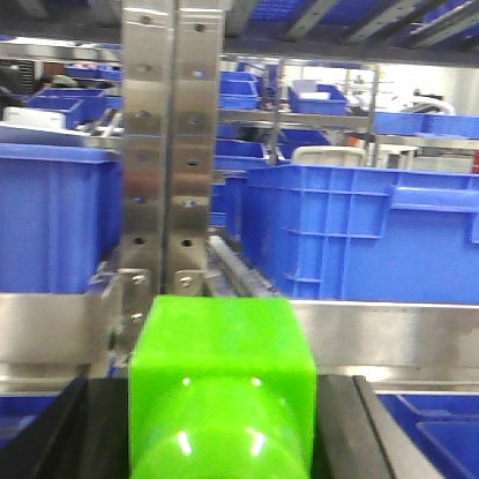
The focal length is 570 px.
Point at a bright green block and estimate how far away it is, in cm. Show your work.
Position in the image: (224, 366)
Endpoints: (130, 425), (312, 426)
Size in the image = √((312 − 130)² + (426 − 425)²) = 182 px
Real size ≈ 2.8 cm
Distance = focal length × real size / size in the image = 570 × 2.8 / 182 = 8.8 cm
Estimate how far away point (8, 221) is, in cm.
57.0
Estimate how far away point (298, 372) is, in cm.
8.7
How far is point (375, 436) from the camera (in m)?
0.093
